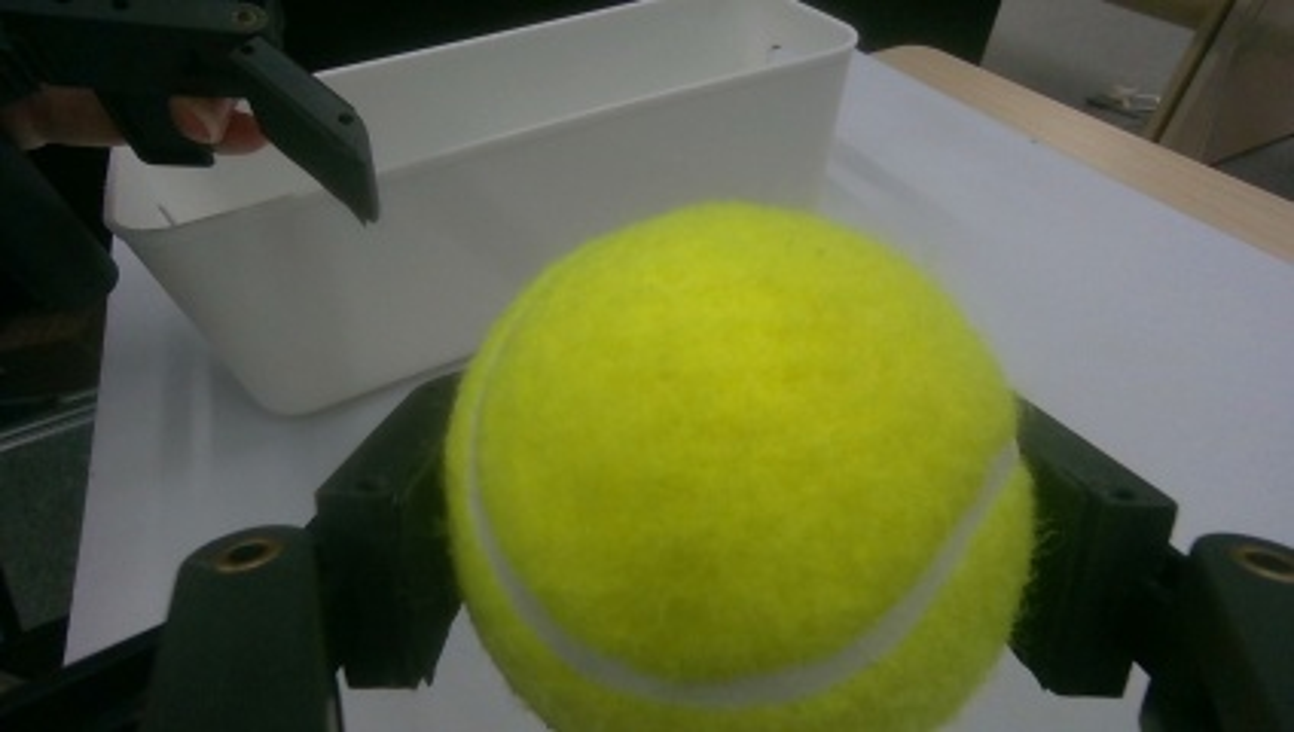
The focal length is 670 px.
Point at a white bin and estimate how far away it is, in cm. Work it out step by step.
Position in the image: (505, 196)
Edges: (175, 297), (854, 40)
Apparent span = √((854 - 175)² + (297 - 40)²) = 726 px
Real span ≈ 26.0 cm
Distance from the camera = focal length × real span / apparent span = 670 × 26.0 / 726 = 24.0 cm
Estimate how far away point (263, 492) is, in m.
0.241
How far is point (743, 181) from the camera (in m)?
0.282
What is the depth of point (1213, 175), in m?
0.402
